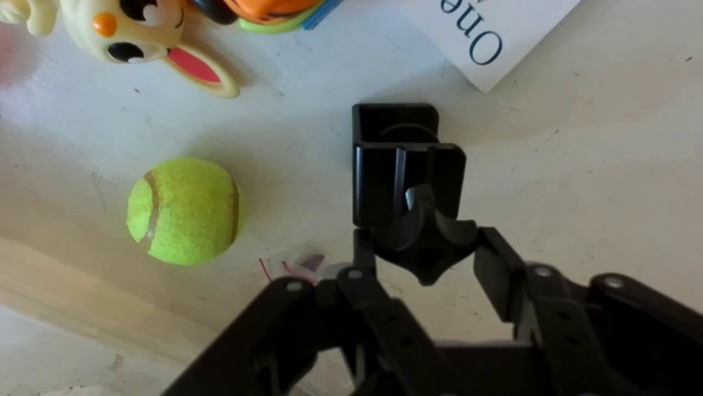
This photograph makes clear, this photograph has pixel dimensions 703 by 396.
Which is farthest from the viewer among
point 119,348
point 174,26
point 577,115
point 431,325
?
point 431,325

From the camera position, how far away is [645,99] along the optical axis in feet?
0.841

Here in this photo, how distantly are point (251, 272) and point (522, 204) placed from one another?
0.203 m

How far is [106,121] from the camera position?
23.3cm

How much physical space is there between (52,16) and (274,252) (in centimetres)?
18.0

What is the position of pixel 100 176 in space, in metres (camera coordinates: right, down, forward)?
(-0.157, -0.016, 0.250)

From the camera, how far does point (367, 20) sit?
0.218m

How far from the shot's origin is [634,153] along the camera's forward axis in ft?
0.905

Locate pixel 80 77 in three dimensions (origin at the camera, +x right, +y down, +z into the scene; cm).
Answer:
(-15.0, -6.8, 22.0)

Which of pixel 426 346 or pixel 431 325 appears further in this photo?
pixel 431 325

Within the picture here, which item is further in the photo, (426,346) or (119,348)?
(119,348)

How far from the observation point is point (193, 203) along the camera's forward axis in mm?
208

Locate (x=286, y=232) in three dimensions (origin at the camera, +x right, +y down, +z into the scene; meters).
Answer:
(-0.048, 0.022, 0.283)

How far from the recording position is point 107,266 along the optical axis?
0.926 feet

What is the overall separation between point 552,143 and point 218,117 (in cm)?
21.4

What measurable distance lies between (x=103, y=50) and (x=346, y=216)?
165 mm

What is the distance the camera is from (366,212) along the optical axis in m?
0.204

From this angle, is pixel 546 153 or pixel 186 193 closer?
pixel 186 193

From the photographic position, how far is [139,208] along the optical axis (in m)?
0.209

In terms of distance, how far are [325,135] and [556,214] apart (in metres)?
0.180

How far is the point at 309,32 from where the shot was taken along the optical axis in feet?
0.719

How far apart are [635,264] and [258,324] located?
342 millimetres

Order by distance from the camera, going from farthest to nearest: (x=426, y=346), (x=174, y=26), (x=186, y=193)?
(x=186, y=193), (x=174, y=26), (x=426, y=346)
